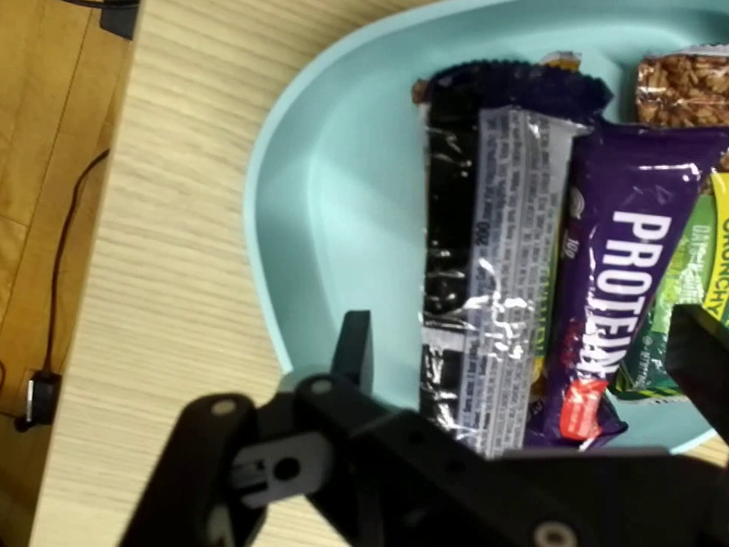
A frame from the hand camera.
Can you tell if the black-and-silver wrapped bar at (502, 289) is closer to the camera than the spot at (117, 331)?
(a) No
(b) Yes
b
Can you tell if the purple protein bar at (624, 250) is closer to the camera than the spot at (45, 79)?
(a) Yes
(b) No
a
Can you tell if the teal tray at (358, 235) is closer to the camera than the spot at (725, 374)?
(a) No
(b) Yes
a
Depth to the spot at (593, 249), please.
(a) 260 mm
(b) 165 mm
b
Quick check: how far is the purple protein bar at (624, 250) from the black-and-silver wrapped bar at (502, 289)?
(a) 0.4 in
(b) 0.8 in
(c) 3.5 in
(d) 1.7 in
d
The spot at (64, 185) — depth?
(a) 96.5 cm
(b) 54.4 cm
a
